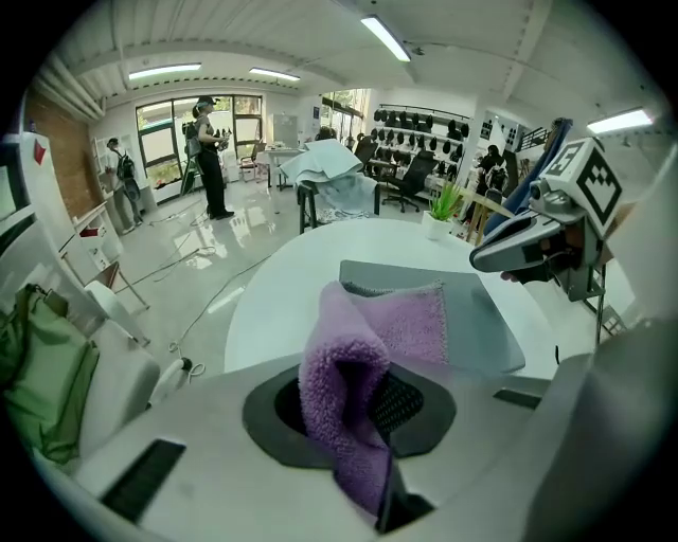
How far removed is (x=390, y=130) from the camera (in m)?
2.672

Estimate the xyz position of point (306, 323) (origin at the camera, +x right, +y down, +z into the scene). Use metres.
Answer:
(-0.034, 0.053, 0.152)

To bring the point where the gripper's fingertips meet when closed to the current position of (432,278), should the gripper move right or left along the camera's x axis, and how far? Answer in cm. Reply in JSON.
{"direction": "right", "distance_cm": 11.5}

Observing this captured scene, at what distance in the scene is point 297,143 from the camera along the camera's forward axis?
422.0 cm

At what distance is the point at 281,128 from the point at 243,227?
414.6cm

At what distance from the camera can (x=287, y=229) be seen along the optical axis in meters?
1.665

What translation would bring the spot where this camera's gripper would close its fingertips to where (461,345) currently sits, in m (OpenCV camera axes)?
(0.113, 0.023, 0.020)

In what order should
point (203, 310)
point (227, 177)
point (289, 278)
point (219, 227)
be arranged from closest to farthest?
point (289, 278)
point (203, 310)
point (219, 227)
point (227, 177)

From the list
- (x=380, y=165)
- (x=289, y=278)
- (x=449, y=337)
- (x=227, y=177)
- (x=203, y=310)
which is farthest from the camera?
(x=227, y=177)

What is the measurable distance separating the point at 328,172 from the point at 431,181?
3.197 m

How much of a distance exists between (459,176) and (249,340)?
3967 millimetres

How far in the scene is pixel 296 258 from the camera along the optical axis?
0.755ft

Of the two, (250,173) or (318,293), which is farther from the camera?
(250,173)

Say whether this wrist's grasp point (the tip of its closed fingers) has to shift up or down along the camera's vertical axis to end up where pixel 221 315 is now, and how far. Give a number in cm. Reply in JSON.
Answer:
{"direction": "down", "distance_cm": 22.4}

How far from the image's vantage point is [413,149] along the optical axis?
2.644 meters

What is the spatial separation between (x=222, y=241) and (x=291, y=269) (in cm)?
168.2

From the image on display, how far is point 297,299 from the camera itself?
0.574 feet

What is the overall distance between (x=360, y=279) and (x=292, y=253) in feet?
0.385

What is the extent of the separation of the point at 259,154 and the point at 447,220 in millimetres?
3487

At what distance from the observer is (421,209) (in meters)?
2.778

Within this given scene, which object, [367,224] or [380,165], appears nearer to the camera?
[367,224]

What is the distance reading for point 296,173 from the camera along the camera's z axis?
796mm

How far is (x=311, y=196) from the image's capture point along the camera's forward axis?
0.689m

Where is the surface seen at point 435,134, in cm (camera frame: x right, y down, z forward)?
(182.6, -261.1, 225.9)

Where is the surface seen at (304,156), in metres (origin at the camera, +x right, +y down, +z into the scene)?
(-0.218, -0.683, 0.826)

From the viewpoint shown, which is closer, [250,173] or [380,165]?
[380,165]

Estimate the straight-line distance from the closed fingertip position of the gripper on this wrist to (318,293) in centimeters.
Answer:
8.4
